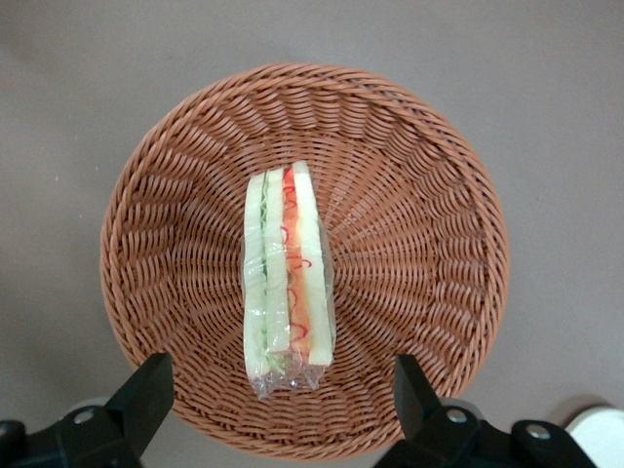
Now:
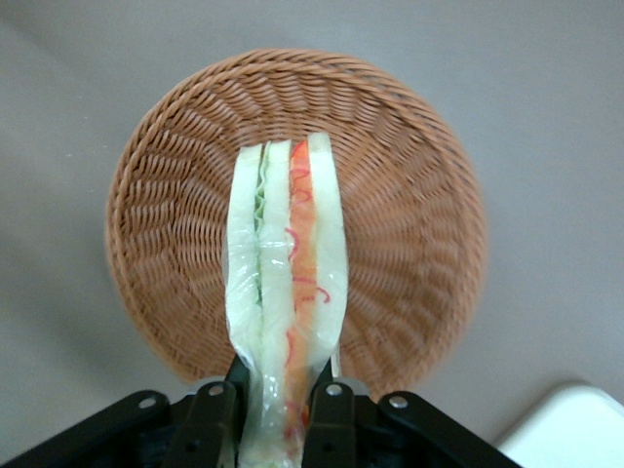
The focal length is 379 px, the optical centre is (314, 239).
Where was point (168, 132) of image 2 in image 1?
[171, 151]
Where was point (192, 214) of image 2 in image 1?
[194, 238]
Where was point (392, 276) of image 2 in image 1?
[406, 297]
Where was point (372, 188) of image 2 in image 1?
[385, 207]
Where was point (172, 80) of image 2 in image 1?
[171, 99]
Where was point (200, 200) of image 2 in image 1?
[202, 223]
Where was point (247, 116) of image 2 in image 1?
[253, 134]
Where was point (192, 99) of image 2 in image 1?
[198, 117]
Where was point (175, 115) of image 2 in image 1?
[180, 133]
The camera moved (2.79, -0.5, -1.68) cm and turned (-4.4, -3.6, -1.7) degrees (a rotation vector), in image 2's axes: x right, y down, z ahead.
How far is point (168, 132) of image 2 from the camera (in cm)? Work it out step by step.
Match in image 1: (171, 151)
Lens distortion: small
Corrected for the turn = (171, 151) rotated by (4.4, 3.6, 1.7) degrees = (198, 118)
Shift in x = 198 − 168 = 30 px
Pixels from centre = 198 − 314 = -116 px
Depth = (focal length × move right − pixels from centre × move ahead) ÷ shift = (379 × 2.79 − (-116) × (-1.68)) ÷ 30 = (1057.41 − 194.88) ÷ 30 = 862.53 ÷ 30 = 28.8 cm
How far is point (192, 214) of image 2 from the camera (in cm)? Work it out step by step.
Match in image 1: (194, 238)
Lens distortion: small
Corrected for the turn = (194, 238) rotated by (4.4, 3.6, 1.7) degrees = (220, 206)
Shift in x = 220 − 192 = 28 px
Pixels from centre = 220 − 314 = -94 px
Depth = (focal length × move right − pixels from centre × move ahead) ÷ shift = (379 × 2.79 − (-94) × (-1.68)) ÷ 28 = (1057.41 − 157.92) ÷ 28 = 899.49 ÷ 28 = 32.1 cm
